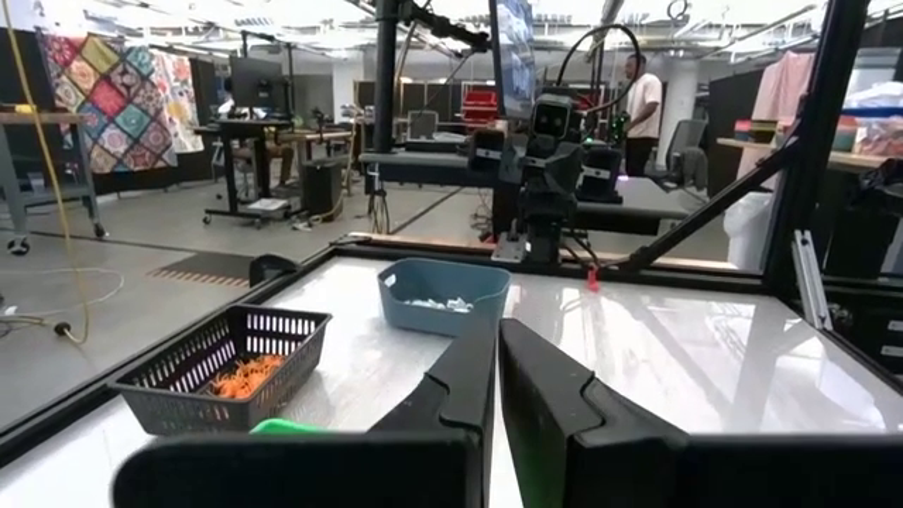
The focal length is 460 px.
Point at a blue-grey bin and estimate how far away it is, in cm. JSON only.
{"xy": [418, 280], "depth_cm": 60.9}
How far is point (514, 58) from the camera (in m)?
1.108
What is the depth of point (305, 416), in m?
0.379
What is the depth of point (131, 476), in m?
0.036
